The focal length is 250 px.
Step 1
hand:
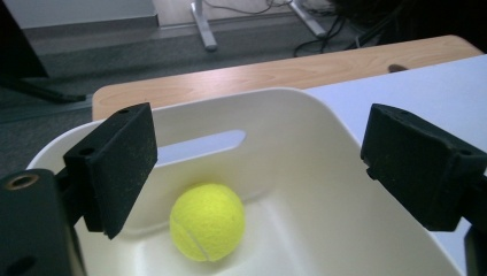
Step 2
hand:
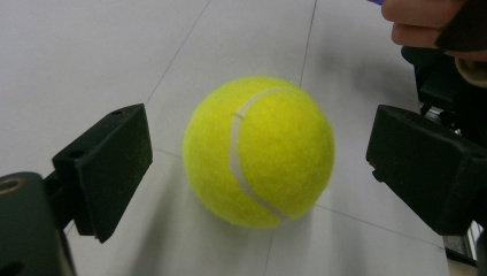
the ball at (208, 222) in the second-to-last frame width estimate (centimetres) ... 6.7
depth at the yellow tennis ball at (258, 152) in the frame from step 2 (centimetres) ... 8.3
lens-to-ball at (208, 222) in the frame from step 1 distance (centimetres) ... 20.5
